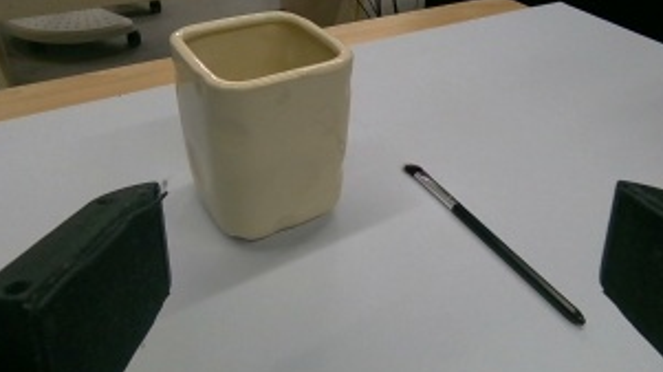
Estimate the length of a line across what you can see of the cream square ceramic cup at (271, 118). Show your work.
Real size ≈ 12.5 cm
Endpoints: (254, 16), (289, 224)
Size in pixels = sqrt((289 - 254)^2 + (224 - 16)^2) = 211 px
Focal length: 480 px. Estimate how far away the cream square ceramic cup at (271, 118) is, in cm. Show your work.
Distance from the camera = focal length * real size / size in pixels = 480 * 12.5 / 211 = 28.4 cm
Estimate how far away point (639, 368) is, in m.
0.234
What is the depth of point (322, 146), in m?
0.264
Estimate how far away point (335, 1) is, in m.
1.857
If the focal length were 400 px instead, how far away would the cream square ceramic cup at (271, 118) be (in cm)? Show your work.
Distance from the camera = focal length * real size / size in pixels = 400 * 12.5 / 211 = 23.7 cm
